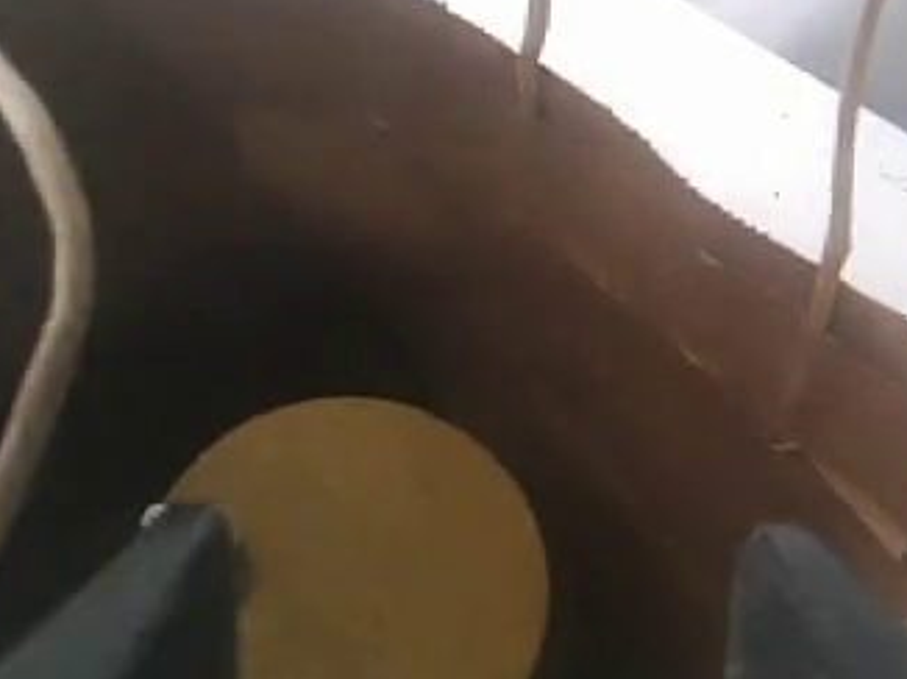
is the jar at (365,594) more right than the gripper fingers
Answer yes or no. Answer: no
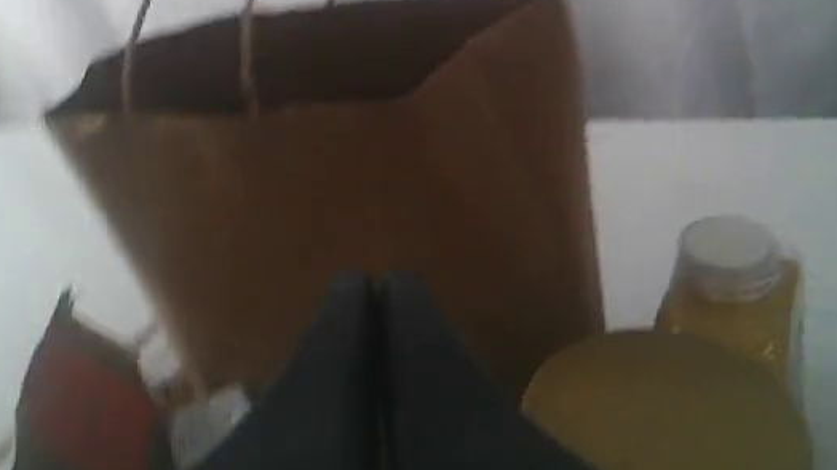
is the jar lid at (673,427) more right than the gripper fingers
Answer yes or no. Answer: yes
